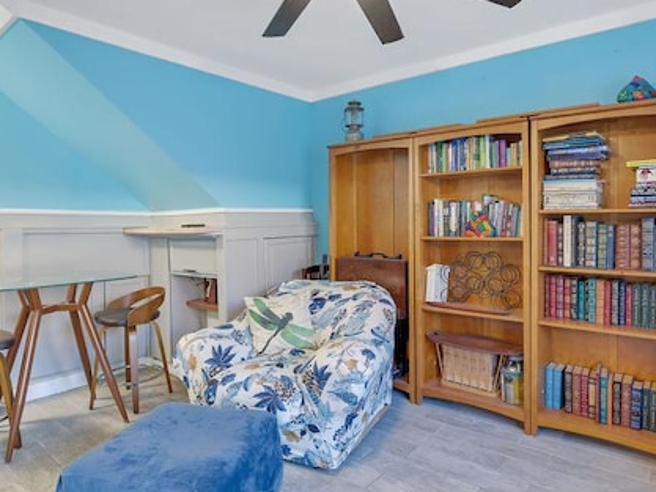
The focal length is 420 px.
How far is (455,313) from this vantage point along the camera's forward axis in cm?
272

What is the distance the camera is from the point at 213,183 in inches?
129

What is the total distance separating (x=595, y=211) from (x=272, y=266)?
2.43m

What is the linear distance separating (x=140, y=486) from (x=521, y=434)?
2005 mm

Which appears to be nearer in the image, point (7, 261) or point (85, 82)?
point (85, 82)

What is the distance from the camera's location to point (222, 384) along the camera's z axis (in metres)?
2.37

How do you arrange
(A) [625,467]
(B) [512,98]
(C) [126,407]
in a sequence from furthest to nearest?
1. (C) [126,407]
2. (B) [512,98]
3. (A) [625,467]

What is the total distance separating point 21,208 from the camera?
330 centimetres

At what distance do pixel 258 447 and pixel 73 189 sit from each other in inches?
106

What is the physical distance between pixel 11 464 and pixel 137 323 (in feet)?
3.02

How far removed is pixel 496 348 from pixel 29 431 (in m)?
2.94

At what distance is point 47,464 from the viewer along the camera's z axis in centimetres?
248

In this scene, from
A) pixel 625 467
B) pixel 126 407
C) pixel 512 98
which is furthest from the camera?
pixel 126 407

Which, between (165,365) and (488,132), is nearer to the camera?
(488,132)

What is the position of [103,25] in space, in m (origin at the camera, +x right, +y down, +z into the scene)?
(-1.32, -1.32, 2.63)

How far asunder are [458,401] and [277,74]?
2.80 metres

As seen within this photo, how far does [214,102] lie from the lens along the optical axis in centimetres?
321

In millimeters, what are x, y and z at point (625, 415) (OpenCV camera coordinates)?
(1658, 942, 2211)

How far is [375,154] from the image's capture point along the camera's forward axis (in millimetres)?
3363

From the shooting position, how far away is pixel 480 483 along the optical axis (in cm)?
202

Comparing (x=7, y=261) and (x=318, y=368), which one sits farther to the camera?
(x=7, y=261)

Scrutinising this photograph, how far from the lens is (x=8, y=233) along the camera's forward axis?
127 inches

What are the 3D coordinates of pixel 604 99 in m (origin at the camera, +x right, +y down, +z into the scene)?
(1.65, -0.87, 2.29)
